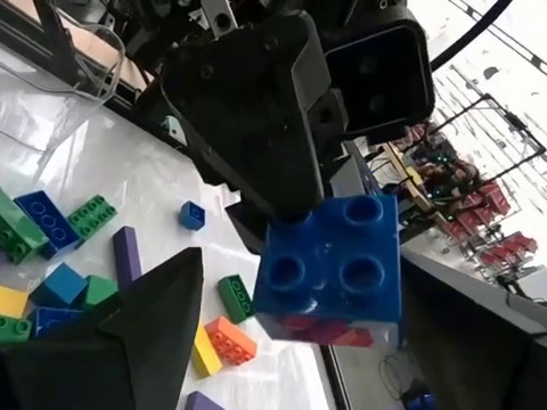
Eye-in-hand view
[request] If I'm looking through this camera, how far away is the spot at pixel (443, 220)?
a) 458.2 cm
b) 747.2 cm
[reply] a)
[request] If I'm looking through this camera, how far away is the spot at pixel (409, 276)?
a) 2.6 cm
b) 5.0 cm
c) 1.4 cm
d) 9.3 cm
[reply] d)
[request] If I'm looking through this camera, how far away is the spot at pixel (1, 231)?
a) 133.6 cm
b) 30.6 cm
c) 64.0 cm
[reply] b)
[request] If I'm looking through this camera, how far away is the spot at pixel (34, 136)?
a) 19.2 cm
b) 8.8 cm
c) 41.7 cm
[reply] c)
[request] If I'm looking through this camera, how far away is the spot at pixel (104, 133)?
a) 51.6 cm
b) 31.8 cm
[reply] a)
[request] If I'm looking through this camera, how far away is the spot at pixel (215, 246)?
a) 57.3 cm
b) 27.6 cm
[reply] a)
